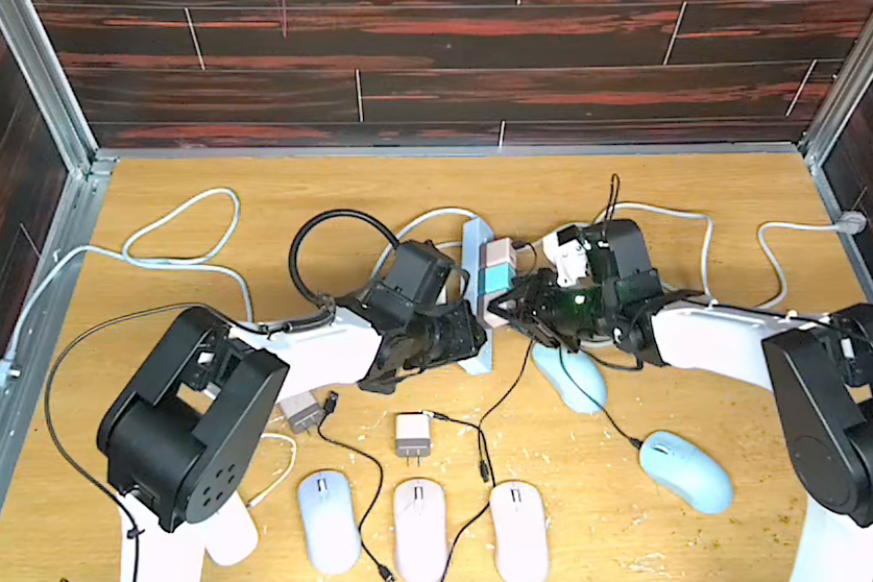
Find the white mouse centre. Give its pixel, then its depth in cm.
(328, 498), 84.9 cm
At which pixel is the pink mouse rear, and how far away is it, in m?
(520, 535), 0.836 m
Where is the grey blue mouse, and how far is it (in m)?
(675, 464), 0.886 m
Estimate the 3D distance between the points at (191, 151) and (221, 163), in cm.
5.9
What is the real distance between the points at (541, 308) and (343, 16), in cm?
48.7
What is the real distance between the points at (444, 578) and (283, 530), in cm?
18.7
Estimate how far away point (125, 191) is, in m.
1.20
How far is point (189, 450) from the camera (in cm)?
51.7
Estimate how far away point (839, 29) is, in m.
1.09
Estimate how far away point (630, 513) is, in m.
0.87
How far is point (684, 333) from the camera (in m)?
0.69
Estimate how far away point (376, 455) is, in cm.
91.0
